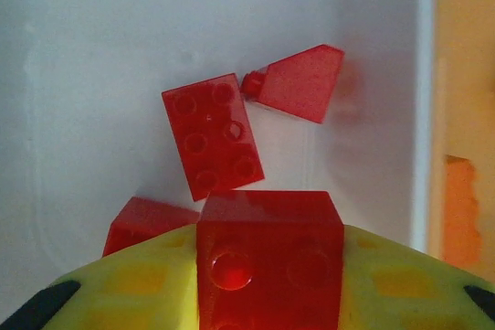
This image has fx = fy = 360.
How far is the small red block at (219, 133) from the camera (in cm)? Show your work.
Real span ≈ 3.1 cm
Edge pixels: (177, 146), (249, 125)
Span in the image = √((249 − 177)² + (146 − 125)²) = 75 px
Distance from the camera = focal length × real span ÷ span in the image = 360 × 3.1 ÷ 75 = 14.9 cm
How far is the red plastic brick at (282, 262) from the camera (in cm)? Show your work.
Real span ≈ 2.9 cm
Edge pixels: (197, 262), (342, 262)
Span in the image = 342 − 197 = 145 px
Distance from the camera = focal length × real span ÷ span in the image = 360 × 2.9 ÷ 145 = 7.2 cm
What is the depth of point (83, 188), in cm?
15.9
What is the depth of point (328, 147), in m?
0.180
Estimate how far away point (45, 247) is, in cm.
15.6
